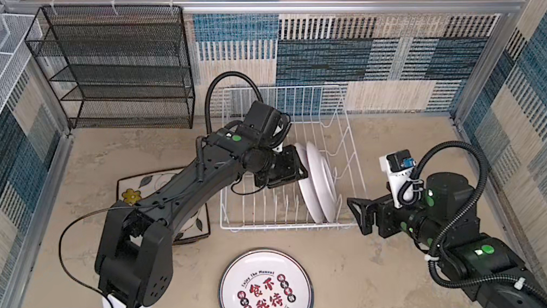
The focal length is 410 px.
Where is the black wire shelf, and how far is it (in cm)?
(108, 66), 111.2 cm
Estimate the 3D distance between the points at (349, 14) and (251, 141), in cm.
52.5
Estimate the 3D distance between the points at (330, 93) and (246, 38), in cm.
30.9
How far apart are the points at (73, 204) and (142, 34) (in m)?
0.466
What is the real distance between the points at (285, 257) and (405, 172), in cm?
35.4
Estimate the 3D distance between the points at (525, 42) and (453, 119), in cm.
31.2
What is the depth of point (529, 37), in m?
0.955
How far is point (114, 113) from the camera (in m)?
1.237
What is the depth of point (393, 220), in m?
0.706
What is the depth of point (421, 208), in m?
0.674
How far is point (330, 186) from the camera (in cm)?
90.5
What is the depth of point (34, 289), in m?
0.934
